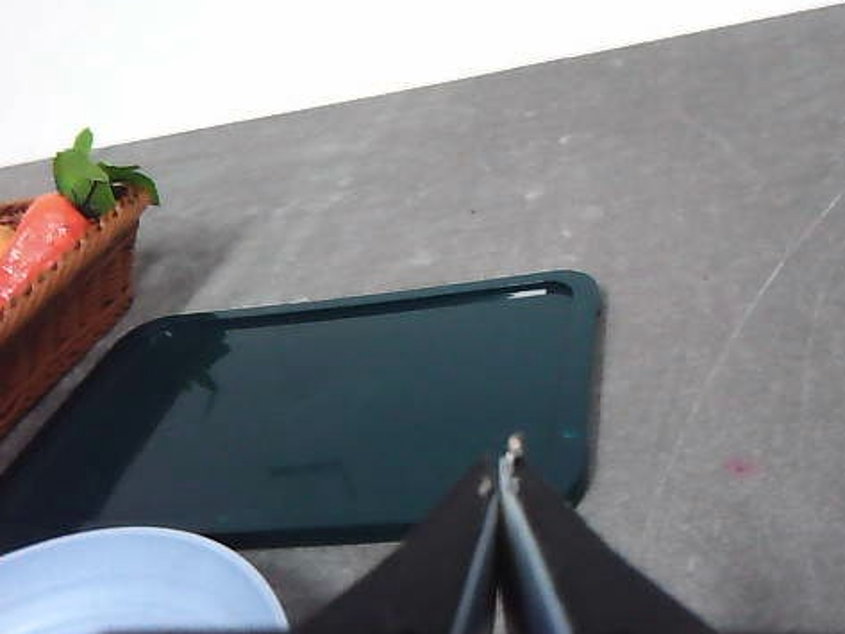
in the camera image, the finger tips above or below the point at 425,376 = below
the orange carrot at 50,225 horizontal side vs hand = left
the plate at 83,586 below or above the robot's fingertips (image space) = below
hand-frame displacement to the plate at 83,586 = left 15.4 cm; down 12.7 cm; forward 13.9 cm
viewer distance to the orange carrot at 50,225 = 45.0 cm
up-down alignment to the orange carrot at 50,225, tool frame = down 4.2 cm
